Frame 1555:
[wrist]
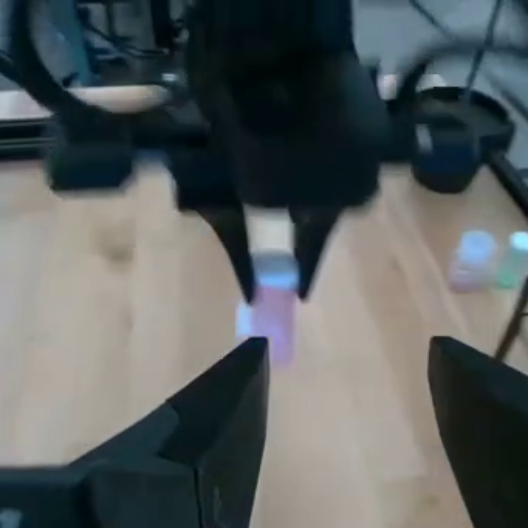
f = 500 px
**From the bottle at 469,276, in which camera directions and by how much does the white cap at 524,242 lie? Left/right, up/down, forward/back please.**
5.0cm right / 3.5cm up / 2.0cm back.

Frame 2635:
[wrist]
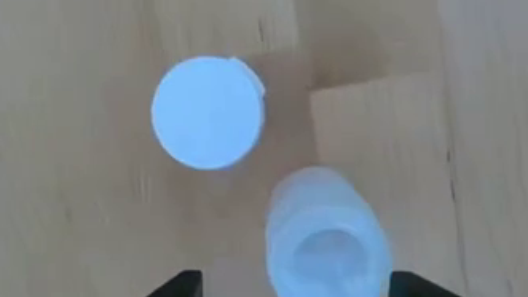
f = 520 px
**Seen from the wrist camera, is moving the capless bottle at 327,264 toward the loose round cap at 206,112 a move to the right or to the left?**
Left.

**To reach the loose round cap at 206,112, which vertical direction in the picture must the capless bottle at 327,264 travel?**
Up.

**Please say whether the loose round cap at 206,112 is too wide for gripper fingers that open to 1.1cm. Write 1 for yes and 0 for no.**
1

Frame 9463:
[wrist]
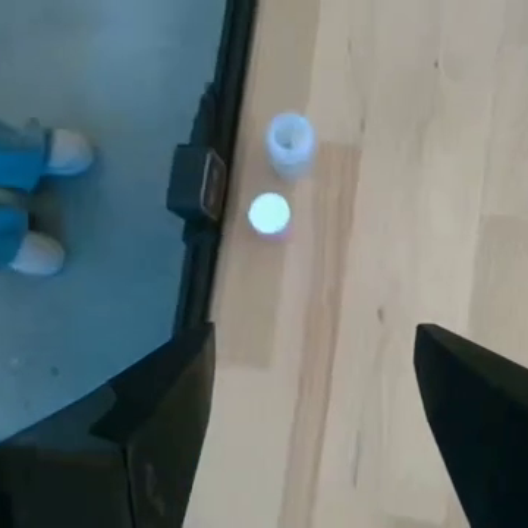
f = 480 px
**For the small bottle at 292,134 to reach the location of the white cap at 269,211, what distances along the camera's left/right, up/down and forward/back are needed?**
1.5cm left / 5.2cm down / 0.7cm back.

